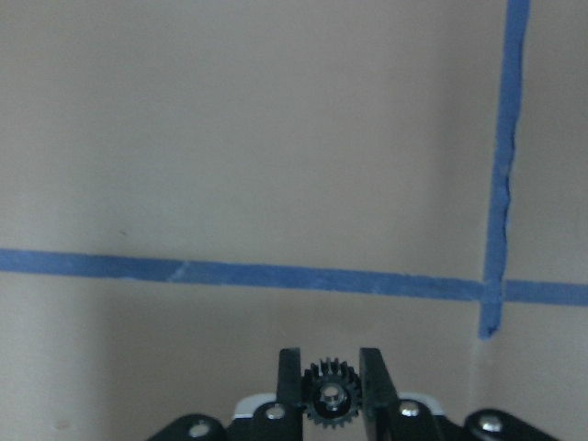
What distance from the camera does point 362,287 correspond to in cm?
19.0

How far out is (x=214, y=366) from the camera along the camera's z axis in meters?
0.193

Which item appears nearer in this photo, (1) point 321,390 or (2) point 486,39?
(1) point 321,390

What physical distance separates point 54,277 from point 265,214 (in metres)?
0.097

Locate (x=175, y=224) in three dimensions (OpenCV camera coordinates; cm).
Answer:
(-5.3, 0.1, 18.7)

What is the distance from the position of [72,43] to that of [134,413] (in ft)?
0.541

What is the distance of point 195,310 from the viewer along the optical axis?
7.49 inches

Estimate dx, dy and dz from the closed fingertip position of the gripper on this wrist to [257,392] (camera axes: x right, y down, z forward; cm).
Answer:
(-3.0, 2.0, 3.4)

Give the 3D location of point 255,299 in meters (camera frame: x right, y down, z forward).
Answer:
(-0.018, 0.034, 0.190)

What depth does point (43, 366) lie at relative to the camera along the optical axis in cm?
19.1

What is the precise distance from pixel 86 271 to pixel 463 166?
0.564 ft

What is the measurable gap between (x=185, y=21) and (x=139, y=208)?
8.2cm

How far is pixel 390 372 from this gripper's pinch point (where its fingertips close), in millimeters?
47

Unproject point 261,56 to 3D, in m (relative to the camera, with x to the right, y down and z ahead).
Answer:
(-0.015, -0.071, 0.181)

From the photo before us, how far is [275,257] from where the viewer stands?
0.189 metres

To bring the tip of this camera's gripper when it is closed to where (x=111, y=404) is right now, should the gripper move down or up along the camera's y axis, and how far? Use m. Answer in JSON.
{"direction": "down", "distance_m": 0.026}

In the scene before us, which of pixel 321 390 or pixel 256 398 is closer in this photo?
pixel 321 390

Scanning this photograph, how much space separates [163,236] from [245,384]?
0.076m

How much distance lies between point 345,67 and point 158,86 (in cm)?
8.0

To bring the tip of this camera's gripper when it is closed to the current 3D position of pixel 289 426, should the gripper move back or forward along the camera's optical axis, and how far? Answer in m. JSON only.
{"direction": "back", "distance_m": 0.053}

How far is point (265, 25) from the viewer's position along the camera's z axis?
18.0 cm

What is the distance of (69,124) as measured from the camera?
18.3cm

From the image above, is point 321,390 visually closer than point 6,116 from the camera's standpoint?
Yes

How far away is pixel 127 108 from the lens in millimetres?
183

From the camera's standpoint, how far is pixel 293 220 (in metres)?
0.187
